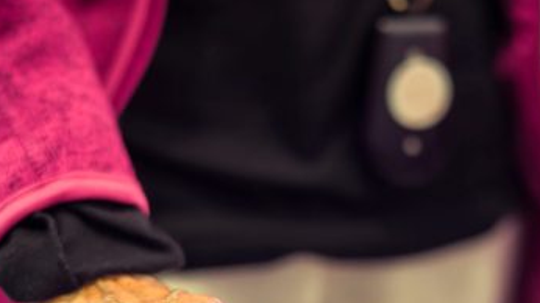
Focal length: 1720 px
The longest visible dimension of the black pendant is 0.108m.
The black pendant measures 0.054m across.
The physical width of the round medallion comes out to 0.042m.
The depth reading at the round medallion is 1.116m.
